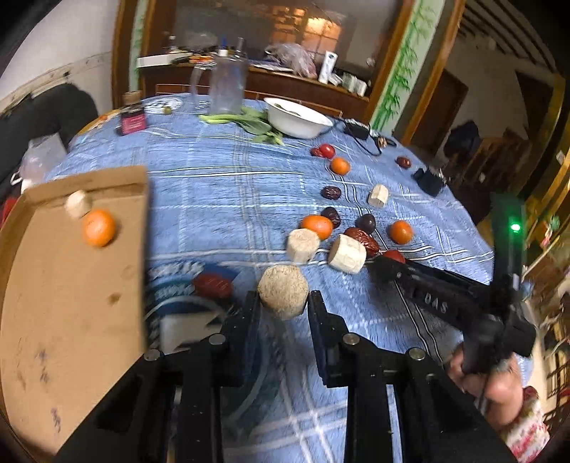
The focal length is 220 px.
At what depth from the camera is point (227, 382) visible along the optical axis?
61 millimetres

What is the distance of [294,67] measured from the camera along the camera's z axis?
2.494 feet

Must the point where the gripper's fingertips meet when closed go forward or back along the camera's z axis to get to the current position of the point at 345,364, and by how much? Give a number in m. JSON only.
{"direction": "back", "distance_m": 0.064}

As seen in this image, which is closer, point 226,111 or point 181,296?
point 181,296

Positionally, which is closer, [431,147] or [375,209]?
[375,209]

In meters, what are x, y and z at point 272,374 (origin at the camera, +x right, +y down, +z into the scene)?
(-0.008, 0.097, 0.137)

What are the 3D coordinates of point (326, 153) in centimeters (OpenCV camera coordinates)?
(7.9, -15.9, 37.6)

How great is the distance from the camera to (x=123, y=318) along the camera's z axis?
0.129 m

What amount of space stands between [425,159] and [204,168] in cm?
443.2

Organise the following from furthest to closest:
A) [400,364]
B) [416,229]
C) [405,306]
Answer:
1. [416,229]
2. [405,306]
3. [400,364]

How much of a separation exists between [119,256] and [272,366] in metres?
0.165

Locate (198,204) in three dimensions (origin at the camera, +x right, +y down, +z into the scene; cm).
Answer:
(-9.6, -4.0, 23.2)

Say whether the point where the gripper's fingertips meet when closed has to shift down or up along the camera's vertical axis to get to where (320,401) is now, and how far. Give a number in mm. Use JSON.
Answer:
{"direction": "down", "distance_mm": 84}

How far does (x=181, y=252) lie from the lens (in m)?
0.188

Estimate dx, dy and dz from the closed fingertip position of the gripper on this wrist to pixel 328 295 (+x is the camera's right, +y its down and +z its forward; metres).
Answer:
(0.041, 0.016, 0.064)

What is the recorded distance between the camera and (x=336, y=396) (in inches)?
5.20

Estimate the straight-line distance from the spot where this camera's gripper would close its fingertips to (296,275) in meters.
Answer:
0.016

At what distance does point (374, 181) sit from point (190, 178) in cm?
32.1

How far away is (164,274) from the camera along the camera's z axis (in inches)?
6.67

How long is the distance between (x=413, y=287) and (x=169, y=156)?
341 millimetres

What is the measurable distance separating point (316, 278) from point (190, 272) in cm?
11.5

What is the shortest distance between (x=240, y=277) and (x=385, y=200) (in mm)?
247

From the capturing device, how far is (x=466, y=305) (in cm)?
10.0

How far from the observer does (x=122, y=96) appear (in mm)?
878

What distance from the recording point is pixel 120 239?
0.173 metres

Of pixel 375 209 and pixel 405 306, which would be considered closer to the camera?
pixel 405 306

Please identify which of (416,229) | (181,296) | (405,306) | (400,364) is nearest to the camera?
(400,364)
